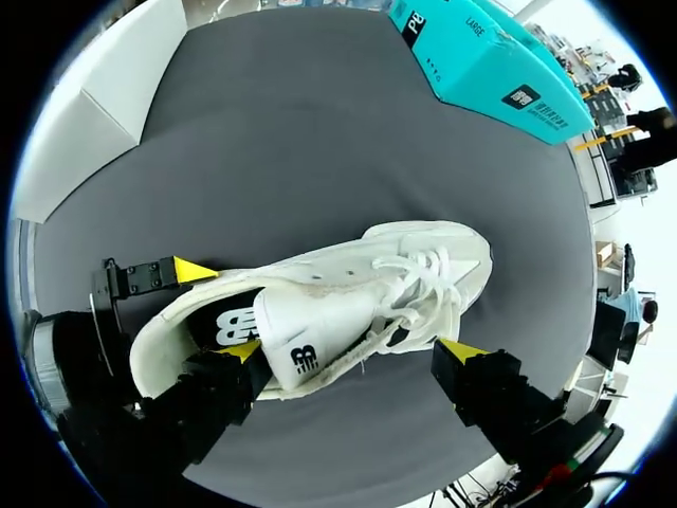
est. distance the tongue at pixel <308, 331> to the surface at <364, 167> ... 17 centimeters.
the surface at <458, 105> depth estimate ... 24 centimeters.
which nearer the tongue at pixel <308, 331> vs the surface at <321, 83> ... The tongue at pixel <308, 331>.
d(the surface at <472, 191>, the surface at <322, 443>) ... 35 centimeters.
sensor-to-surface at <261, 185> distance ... 18 centimeters.
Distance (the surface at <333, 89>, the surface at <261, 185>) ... 15 centimeters.
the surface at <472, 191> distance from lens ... 24 centimeters.
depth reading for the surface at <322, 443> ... 19 centimeters.
